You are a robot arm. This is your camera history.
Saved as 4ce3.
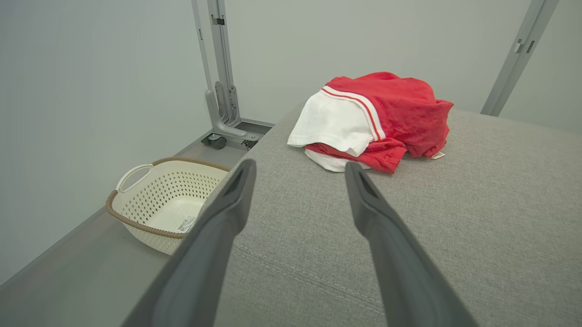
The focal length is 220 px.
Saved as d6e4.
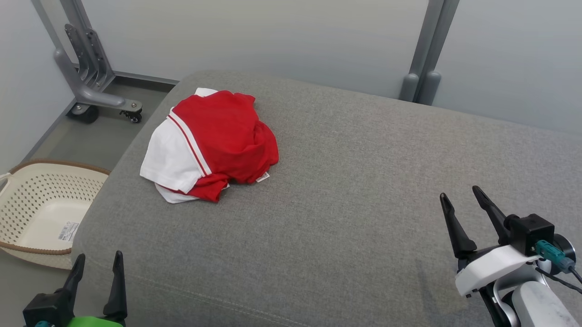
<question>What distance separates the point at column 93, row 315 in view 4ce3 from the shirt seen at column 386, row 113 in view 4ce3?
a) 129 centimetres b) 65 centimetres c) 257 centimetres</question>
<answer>b</answer>
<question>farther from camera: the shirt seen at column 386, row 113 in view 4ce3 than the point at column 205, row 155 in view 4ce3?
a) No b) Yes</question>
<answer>a</answer>
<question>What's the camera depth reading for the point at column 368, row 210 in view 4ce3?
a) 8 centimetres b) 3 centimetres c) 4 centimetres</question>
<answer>a</answer>
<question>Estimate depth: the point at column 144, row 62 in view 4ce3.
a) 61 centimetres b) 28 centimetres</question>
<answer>a</answer>
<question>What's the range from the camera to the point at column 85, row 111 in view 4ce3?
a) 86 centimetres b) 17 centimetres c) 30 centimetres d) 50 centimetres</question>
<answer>d</answer>
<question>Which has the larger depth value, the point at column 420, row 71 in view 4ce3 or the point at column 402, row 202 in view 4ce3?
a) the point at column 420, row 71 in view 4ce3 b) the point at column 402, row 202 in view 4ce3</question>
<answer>a</answer>
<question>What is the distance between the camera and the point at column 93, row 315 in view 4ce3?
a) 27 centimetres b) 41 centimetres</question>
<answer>b</answer>
